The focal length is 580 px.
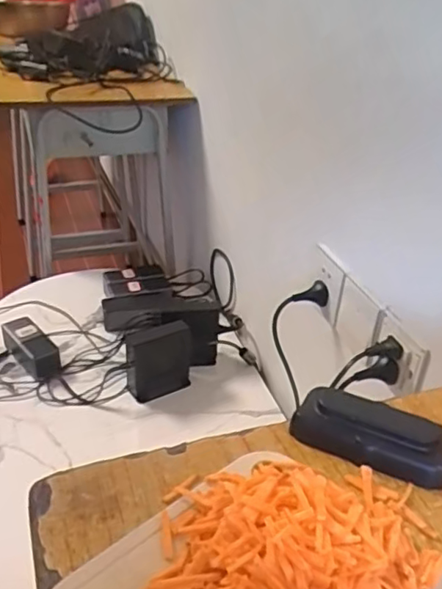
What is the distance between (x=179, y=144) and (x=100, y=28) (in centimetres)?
30.1

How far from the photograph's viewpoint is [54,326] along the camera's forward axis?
3.066 feet

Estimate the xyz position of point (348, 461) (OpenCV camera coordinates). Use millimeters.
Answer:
(80, 106, 362)

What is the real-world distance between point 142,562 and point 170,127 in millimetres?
722

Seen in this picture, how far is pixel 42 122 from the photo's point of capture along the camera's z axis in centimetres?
74.4

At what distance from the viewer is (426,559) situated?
0.30 m

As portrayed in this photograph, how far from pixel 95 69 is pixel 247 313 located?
42.1 cm

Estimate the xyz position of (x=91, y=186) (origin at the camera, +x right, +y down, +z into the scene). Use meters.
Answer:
(-0.295, -0.245, 1.346)

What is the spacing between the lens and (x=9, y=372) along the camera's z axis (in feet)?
2.79

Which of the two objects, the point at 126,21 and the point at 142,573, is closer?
the point at 142,573

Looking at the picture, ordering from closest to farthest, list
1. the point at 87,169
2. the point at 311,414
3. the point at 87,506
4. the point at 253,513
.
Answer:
the point at 253,513 → the point at 87,506 → the point at 311,414 → the point at 87,169

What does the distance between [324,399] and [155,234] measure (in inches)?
37.19

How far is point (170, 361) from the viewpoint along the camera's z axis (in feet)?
2.77

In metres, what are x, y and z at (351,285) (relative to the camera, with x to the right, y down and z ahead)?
(0.145, -0.010, 0.646)

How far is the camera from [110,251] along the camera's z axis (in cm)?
129.0

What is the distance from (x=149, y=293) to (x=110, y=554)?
0.66 m

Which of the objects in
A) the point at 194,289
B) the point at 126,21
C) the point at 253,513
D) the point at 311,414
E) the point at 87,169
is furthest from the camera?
the point at 87,169

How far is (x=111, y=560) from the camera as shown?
0.980ft

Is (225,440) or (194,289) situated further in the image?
(194,289)

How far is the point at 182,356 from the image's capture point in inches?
33.36

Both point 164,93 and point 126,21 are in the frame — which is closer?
point 126,21

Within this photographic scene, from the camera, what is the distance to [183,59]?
0.85 metres

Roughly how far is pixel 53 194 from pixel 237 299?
0.63 metres
